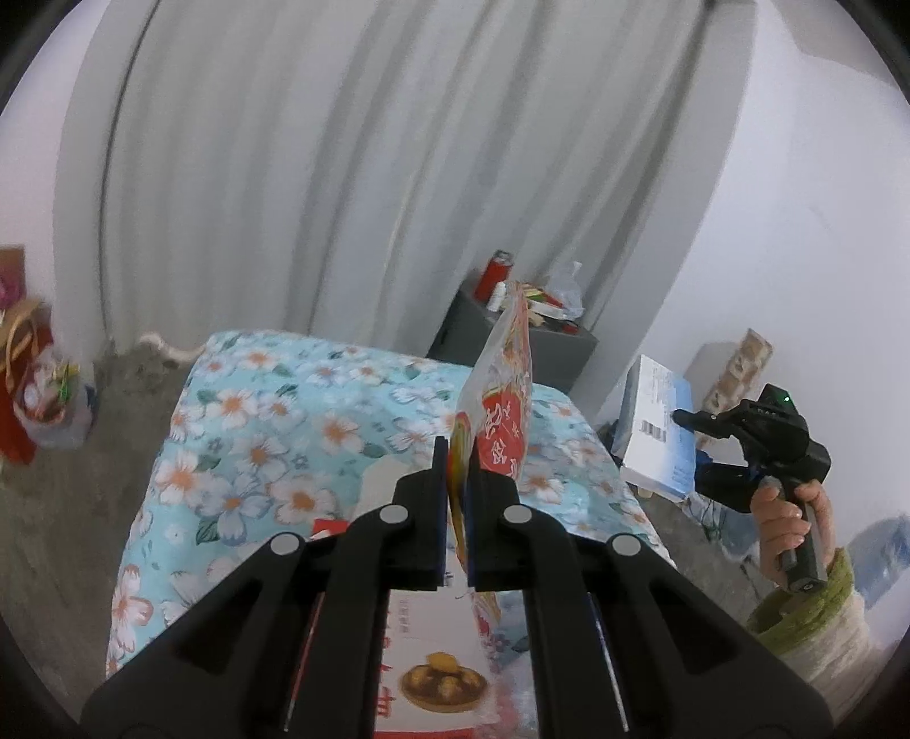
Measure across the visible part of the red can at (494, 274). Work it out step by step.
True span ~ 20.5 cm
Endpoints: (481, 303), (506, 251)
Apparent span = sqrt((506 - 481)**2 + (303 - 251)**2) = 58 px
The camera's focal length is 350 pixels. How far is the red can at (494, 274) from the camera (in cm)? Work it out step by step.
Distance = focal length * true span / apparent span = 350 * 20.5 / 58 = 123.7 cm
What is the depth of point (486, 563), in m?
0.064
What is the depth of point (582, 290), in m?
1.581
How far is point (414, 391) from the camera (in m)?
0.490
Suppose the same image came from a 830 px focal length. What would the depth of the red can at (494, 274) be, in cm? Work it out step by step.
Distance = focal length * true span / apparent span = 830 * 20.5 / 58 = 293.4 cm
